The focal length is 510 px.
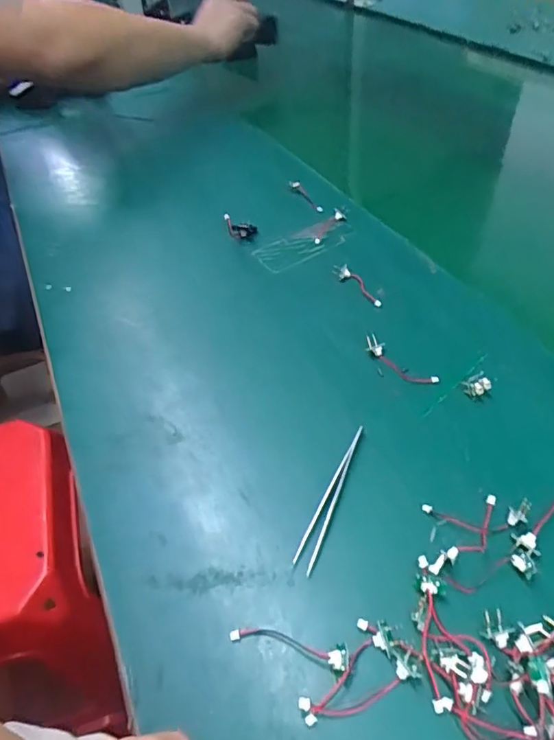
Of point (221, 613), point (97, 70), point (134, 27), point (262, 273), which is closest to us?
point (221, 613)

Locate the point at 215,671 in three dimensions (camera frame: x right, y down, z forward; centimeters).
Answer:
(-3.1, 15.2, 25.8)

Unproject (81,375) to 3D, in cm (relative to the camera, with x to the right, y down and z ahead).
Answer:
(-16.1, 0.5, 42.1)

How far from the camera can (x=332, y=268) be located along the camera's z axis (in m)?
0.483

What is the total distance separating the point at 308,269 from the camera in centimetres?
49.1

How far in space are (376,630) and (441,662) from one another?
0.108 feet

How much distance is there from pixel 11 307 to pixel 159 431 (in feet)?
2.032

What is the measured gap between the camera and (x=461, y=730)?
22.8 centimetres

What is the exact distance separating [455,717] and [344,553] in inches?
3.53

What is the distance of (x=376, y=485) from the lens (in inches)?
12.61

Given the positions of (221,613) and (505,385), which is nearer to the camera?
(221,613)

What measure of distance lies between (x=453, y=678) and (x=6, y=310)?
0.848 meters

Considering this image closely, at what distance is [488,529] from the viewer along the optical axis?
295 millimetres

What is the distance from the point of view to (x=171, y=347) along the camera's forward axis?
433mm

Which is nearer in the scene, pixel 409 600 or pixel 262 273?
pixel 409 600

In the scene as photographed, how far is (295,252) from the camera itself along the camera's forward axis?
0.517 m

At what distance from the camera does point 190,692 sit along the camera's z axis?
0.830ft

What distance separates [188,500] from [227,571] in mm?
53

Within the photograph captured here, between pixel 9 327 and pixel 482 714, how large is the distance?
2.813 feet

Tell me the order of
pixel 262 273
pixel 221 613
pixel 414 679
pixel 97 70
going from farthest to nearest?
pixel 97 70 > pixel 262 273 > pixel 221 613 > pixel 414 679

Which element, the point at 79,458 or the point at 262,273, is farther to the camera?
the point at 262,273

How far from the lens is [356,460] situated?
33.3cm

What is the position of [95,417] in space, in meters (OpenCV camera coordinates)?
(-0.135, 0.035, 0.380)
